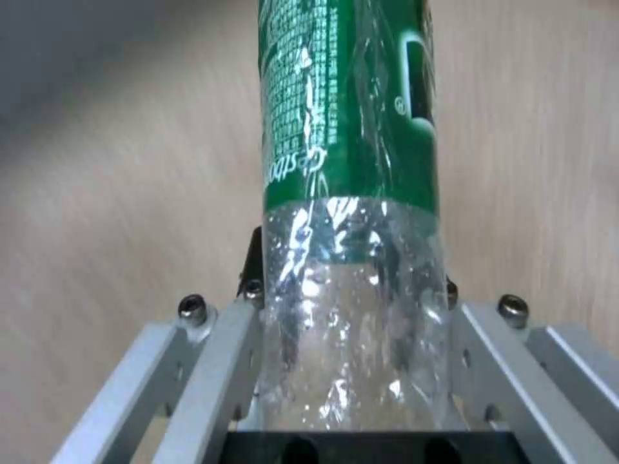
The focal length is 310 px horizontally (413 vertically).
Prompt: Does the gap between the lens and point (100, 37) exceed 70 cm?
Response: no

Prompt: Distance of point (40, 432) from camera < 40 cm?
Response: yes

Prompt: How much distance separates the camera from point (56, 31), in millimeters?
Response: 271 mm

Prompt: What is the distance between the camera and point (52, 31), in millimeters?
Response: 270 mm

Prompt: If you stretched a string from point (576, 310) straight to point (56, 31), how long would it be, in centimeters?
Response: 44.6 cm

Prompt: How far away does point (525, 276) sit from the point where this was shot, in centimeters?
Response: 23.2 cm

